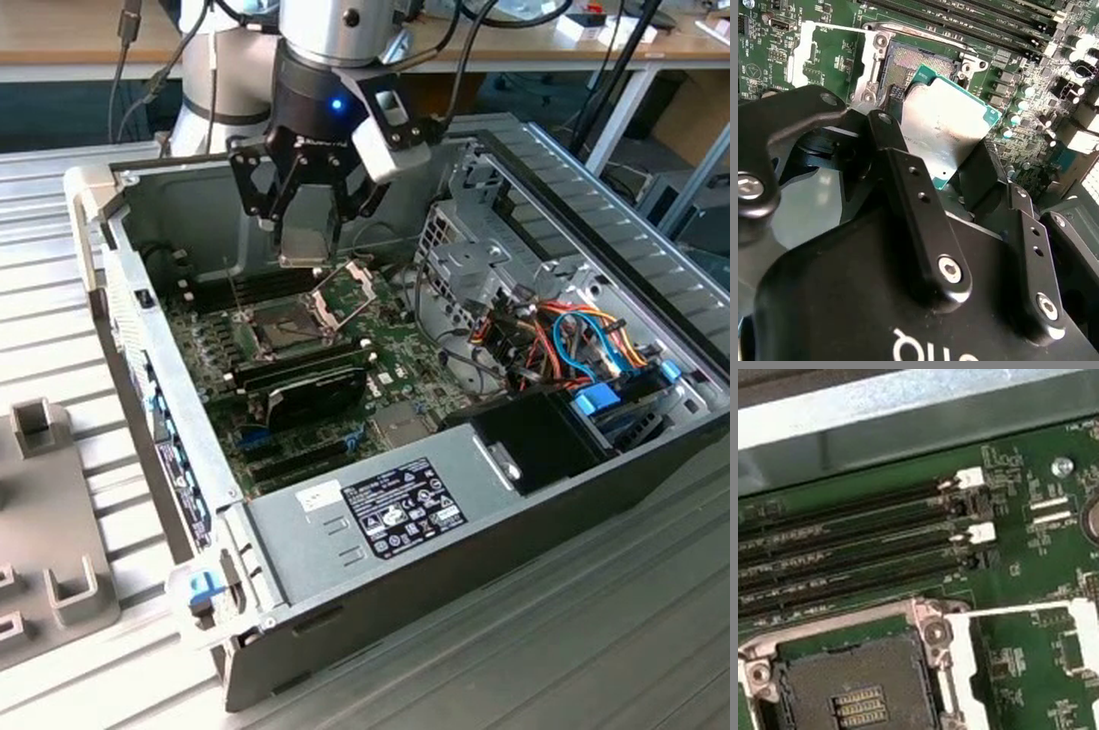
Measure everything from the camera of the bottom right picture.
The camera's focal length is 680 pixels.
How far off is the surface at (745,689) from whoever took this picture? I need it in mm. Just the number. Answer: 256
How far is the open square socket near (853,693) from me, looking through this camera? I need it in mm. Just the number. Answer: 265
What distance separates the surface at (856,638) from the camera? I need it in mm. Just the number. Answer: 267
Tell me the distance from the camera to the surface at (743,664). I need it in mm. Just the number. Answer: 259
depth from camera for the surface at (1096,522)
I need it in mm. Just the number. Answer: 274
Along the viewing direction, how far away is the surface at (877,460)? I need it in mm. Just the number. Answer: 262
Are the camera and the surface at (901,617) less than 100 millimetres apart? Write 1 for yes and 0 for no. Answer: 0
